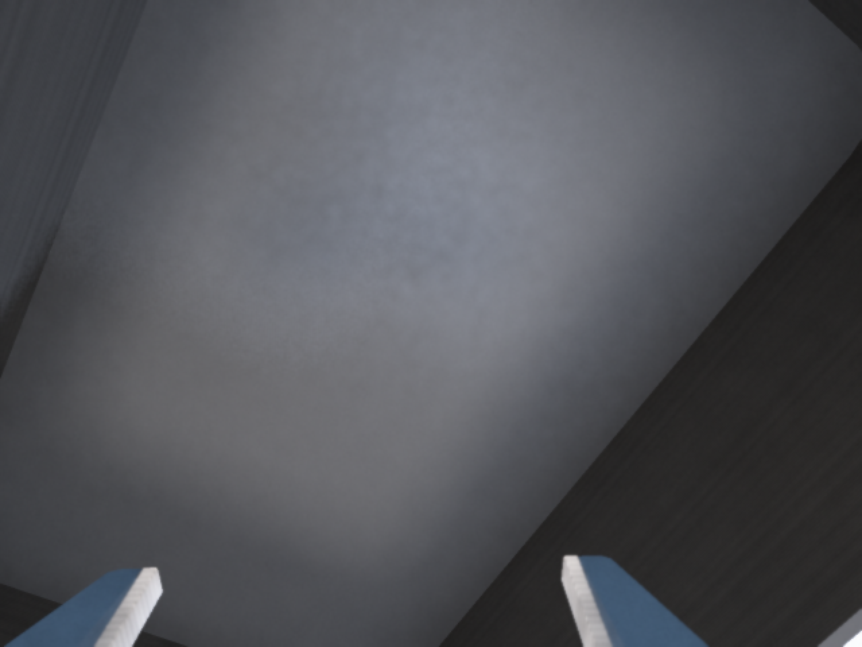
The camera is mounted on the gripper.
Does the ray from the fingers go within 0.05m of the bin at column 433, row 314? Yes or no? Yes
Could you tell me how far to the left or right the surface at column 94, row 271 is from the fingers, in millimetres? 82mm to the left
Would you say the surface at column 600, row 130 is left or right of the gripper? Right
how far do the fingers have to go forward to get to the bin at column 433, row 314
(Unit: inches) 3.3in
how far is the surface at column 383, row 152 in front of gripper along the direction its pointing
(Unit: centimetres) 8.1cm
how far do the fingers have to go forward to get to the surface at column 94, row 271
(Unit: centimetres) 8.0cm
